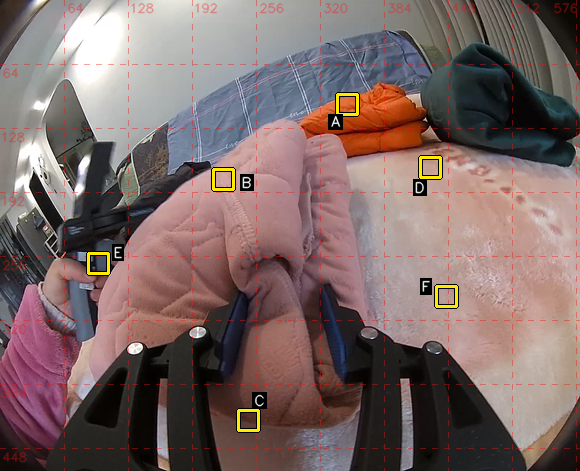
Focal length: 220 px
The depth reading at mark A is 0.30 m.
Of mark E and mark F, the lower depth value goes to mark F.
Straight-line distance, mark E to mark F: 0.31 m.
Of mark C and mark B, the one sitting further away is mark B.
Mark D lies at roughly 0.22 m from the camera.
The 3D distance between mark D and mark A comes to 0.17 m.
